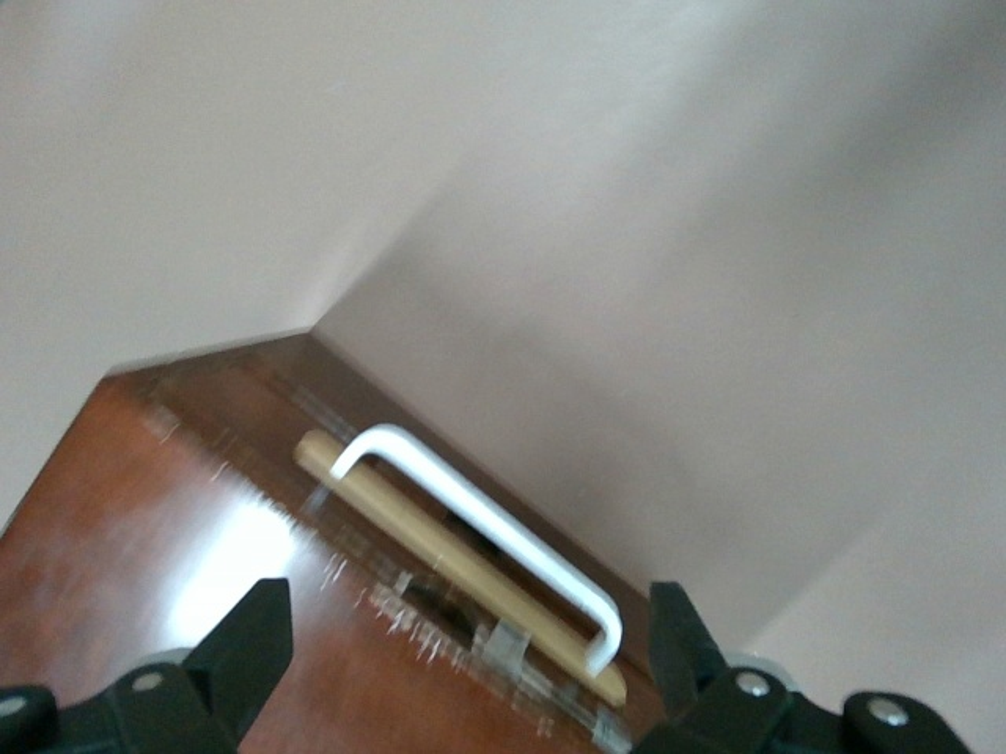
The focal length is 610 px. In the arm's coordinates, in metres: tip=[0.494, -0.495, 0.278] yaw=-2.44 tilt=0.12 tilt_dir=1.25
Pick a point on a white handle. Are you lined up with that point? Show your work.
White handle: pixel (385, 440)
Spot straight below the gripper: (533, 412)
Error right in the picture ≈ -0.059 m
Error up in the picture ≈ 0.018 m (as if seen from straight overhead; perspective puts the point's pixel below the landing spot)
Picture right, in the arm's axes = (cos(yaw), sin(yaw)) = (cos(-2.44), sin(-2.44)) = (-0.764, -0.645)
Picture up, in the arm's axes = (-sin(yaw), cos(yaw)) = (0.645, -0.764)
Move = error right × picture right + error up × picture up = -0.059 × (-0.764, -0.645) + 0.018 × (0.645, -0.764) = (0.057, 0.024) m
New position = tip + move = (0.494, -0.495) + (0.057, 0.024) = (0.551, -0.471) m
Length of the move = √(0.057² + 0.024²) = 0.062 m
Lined up (within 0.02 m)? 0.062 ≥ 0.02, so no
